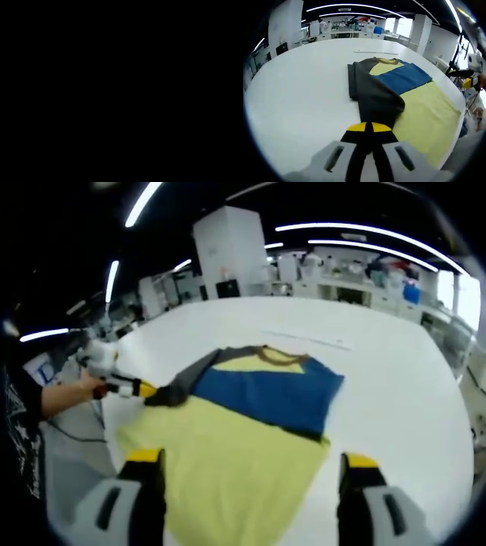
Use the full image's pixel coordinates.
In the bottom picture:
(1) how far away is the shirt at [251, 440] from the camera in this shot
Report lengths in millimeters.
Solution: 225 mm
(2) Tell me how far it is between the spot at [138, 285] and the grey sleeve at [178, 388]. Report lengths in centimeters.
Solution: 551.8 cm
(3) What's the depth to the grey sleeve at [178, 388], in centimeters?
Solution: 34.5 cm
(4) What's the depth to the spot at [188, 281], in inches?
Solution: 170.5 in
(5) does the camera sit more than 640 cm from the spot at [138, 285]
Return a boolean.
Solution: False
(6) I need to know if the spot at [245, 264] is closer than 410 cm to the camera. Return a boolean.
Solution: True
